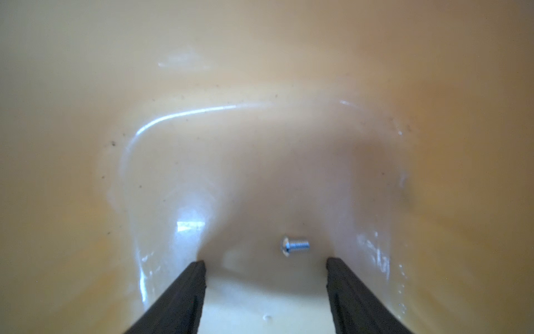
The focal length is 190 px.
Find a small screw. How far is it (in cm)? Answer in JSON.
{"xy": [290, 245], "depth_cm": 9.8}
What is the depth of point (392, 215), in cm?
9.6
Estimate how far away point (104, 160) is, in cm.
9.2
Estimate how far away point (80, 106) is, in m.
0.09
